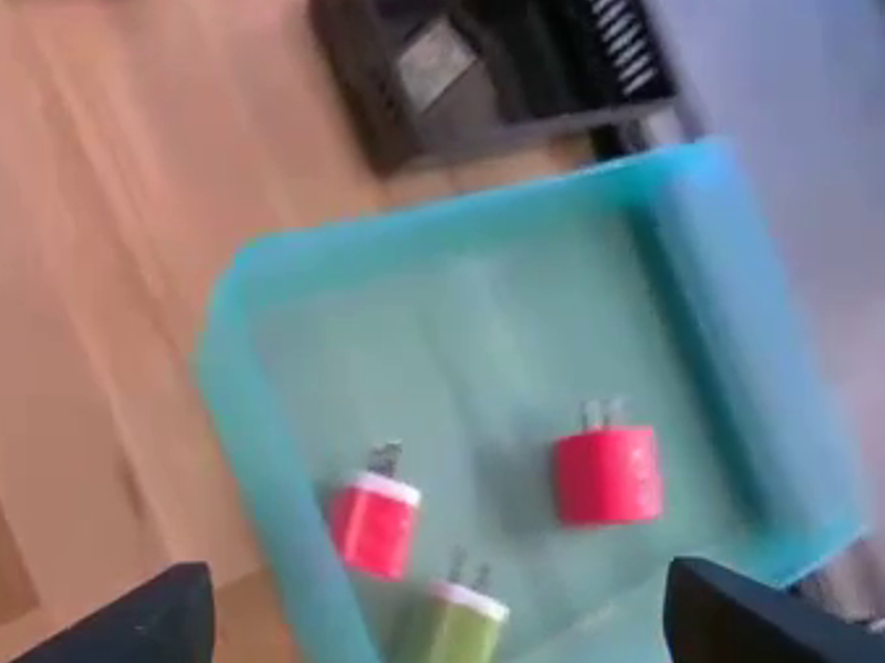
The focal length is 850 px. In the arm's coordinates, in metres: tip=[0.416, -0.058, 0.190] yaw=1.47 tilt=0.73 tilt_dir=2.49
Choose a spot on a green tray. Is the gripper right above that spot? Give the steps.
Green tray: at (714, 238)
Going straight down, the gripper lands at: (155, 631)
Offset right in the picture ≈ 0.230 m
Offset up in the picture ≈ 0.179 m
Picture right, in the arm's axes = (cos(yaw), sin(yaw)) = (cos(1.47), sin(1.47)) = (0.101, 0.995)
Picture up, in the arm's axes = (-sin(yaw), cos(yaw)) = (-0.995, 0.101)
Move = offset right · picture right + offset up · picture up = 0.230 · (0.101, 0.995) + 0.179 · (-0.995, 0.101) = (-0.155, 0.247) m
Goal = tip + move = (0.416, -0.058) + (-0.155, 0.247) = (0.261, 0.189) m
Distance to move = √((-0.155)² + 0.247²) = 0.292 m
Lined up (within 0.02 m)? 0.292 ≥ 0.02, so no
